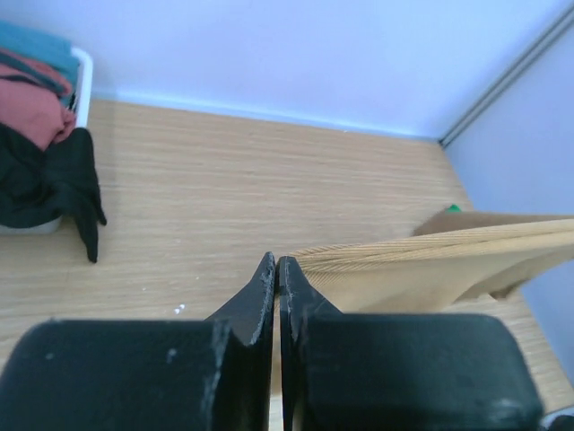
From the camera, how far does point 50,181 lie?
0.437 metres

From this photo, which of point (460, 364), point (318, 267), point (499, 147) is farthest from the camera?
point (499, 147)

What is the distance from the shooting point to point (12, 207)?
413mm

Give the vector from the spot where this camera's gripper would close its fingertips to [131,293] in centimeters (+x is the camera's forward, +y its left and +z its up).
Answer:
(36.6, 22.7, -9.3)

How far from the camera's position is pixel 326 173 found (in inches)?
31.32

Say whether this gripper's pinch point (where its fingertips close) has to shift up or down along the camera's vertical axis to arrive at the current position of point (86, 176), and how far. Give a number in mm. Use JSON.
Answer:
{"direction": "up", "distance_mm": 75}

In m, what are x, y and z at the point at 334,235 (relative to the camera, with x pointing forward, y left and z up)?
(0.708, -0.093, -0.036)

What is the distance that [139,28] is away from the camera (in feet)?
2.041

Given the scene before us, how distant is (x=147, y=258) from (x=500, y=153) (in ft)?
2.958

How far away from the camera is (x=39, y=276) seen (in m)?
0.484

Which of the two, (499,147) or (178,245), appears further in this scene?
(499,147)

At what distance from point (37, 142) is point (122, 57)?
0.253 meters

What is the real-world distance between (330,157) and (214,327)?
0.817 metres

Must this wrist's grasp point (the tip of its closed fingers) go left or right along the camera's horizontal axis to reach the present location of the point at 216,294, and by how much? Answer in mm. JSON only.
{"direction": "left", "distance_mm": 110}

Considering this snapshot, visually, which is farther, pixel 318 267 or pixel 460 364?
pixel 318 267

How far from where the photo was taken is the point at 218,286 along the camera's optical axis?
22.34 inches

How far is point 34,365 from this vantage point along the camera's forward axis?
31 millimetres

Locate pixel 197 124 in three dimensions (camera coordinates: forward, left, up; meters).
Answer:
(0.740, 0.190, 0.196)

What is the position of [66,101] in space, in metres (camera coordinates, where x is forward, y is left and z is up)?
(0.565, 0.359, 0.189)

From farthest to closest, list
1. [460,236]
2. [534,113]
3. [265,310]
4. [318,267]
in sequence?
1. [534,113]
2. [460,236]
3. [318,267]
4. [265,310]

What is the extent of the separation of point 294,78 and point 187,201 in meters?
0.375

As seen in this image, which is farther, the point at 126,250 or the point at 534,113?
the point at 534,113

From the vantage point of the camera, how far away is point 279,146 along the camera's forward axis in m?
0.789

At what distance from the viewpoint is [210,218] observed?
0.628m

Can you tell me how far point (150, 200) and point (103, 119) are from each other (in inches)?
7.88

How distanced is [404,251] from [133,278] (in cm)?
46.0

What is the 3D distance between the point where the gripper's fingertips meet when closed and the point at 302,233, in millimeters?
536
